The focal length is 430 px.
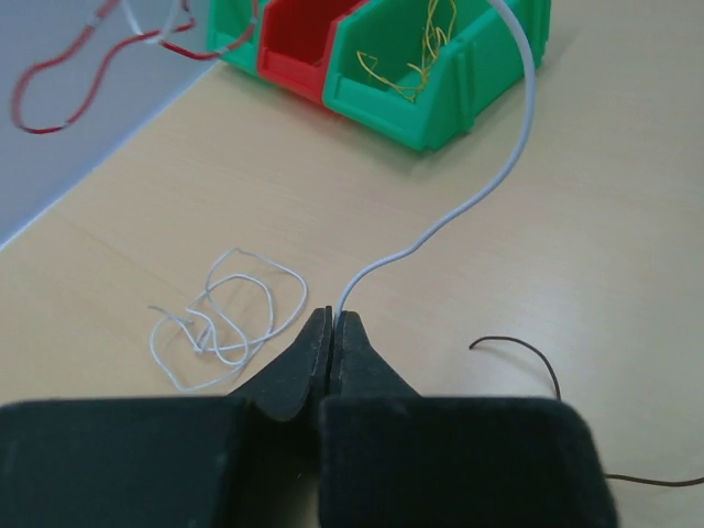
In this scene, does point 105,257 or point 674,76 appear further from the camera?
point 105,257

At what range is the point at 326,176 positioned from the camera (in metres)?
0.37

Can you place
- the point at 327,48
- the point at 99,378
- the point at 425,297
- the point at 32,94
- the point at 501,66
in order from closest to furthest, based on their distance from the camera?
1. the point at 425,297
2. the point at 99,378
3. the point at 501,66
4. the point at 327,48
5. the point at 32,94

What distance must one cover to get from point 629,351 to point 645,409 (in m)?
0.03

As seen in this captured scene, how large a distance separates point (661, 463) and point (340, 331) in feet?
0.57

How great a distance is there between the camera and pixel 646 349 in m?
0.22

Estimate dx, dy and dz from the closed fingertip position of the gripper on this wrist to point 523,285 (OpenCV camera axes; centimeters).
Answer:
(10.8, -0.7, 11.2)

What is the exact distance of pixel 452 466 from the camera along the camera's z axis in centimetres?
3.1

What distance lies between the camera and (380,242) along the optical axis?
0.31 meters

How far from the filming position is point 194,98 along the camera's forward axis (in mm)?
526

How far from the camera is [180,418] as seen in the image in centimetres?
3.3

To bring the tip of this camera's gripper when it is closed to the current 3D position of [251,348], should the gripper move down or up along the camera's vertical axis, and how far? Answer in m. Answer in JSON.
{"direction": "down", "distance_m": 0.036}

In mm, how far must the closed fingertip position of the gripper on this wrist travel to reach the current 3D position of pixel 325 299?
148

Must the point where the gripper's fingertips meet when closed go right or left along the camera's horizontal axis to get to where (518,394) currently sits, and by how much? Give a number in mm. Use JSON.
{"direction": "right", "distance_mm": 92}

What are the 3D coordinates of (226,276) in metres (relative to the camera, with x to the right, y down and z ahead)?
(-0.100, 0.005, 0.335)

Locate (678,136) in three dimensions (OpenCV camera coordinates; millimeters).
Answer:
(223, -92, 293)

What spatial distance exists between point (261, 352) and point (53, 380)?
172 millimetres

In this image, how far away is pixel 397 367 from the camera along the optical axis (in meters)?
0.25

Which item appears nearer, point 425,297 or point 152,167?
point 425,297

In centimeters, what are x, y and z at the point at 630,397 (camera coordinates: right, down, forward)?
(13.6, 6.3, 21.0)

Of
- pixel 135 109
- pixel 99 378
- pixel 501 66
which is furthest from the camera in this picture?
pixel 135 109

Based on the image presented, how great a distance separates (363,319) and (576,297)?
12.8 centimetres

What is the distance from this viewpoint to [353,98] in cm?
36.0

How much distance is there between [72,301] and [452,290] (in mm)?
321

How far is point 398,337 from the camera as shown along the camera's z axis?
26.4 cm

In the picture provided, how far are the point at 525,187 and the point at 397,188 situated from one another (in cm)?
9.4

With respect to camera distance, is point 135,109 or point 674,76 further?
point 135,109
